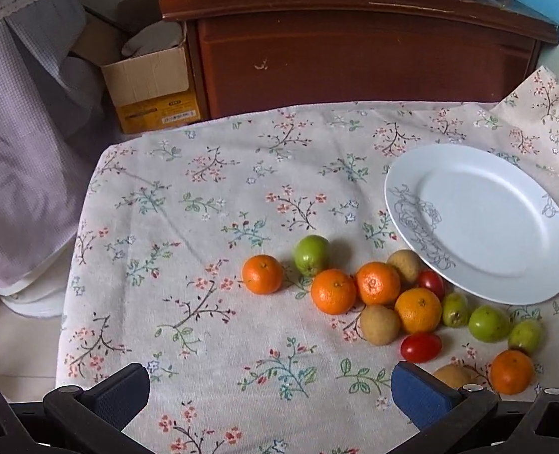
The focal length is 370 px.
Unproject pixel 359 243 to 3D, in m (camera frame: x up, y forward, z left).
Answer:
(-0.013, 0.310, -0.067)

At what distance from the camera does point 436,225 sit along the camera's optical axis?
31.9 centimetres

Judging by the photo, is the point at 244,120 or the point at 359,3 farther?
the point at 244,120

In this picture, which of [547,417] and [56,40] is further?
[56,40]

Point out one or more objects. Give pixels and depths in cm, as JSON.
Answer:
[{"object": "floral tablecloth", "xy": [220, 210], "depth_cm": 34.3}, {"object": "cardboard box", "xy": [151, 85], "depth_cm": 50.6}, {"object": "white plate", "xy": [495, 226], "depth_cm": 32.1}, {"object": "brown wooden cabinet", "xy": [361, 55], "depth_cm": 39.8}]

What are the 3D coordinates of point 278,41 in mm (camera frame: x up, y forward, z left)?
(204, 373, 0)

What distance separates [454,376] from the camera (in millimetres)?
206

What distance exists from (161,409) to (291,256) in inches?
6.15

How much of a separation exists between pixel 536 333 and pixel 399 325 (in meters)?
0.11

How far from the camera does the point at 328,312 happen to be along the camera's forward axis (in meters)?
0.26

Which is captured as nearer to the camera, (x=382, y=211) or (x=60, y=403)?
(x=60, y=403)

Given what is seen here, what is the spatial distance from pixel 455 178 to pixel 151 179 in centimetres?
32.0

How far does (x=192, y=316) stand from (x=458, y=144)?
336 millimetres

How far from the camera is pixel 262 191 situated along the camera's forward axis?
0.36m

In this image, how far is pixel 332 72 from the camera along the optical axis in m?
0.41

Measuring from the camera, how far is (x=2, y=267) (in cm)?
47.6

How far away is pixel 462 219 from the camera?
32.6 cm

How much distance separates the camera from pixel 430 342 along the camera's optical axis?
0.23 meters
